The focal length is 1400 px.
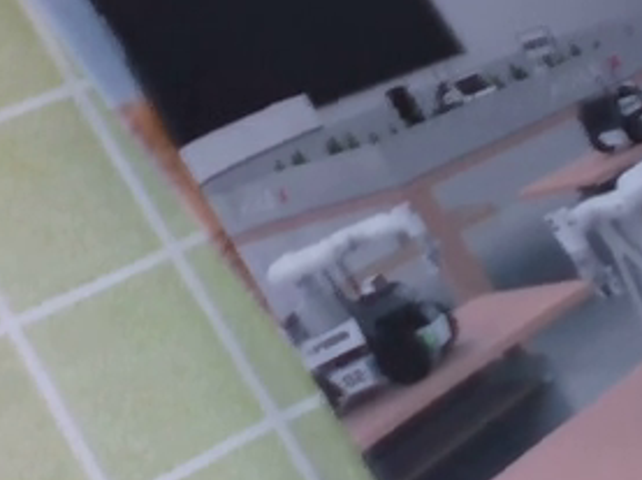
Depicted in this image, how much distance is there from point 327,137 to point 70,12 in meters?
0.070

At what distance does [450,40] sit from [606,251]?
6.8 cm

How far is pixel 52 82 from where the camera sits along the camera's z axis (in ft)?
1.140

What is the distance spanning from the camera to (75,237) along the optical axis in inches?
13.04

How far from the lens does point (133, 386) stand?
318 millimetres

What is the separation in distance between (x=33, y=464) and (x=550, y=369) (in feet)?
0.382

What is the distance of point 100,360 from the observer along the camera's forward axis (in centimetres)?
31.9

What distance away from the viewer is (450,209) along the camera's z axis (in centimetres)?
33.4

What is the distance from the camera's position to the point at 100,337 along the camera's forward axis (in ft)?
1.056

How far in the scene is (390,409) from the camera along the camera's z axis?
0.308m

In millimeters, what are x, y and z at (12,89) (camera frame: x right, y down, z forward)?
(-72, -35, 345)

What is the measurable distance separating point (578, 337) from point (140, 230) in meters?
0.105

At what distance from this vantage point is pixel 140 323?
0.324 metres

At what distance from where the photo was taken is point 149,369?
1.049 feet

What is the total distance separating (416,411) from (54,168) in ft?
0.339

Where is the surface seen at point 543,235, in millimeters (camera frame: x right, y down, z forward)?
(53, -1, 335)

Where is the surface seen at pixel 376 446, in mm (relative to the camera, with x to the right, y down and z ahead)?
(12, 45, 303)

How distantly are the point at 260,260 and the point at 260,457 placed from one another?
1.75 inches
